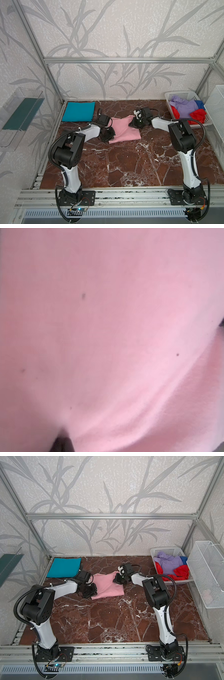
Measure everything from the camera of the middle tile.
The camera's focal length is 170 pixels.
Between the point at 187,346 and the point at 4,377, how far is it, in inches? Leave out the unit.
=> 4.4
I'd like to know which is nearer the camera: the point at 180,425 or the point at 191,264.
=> point at 191,264
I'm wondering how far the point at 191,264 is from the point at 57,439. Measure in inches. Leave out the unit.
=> 4.0
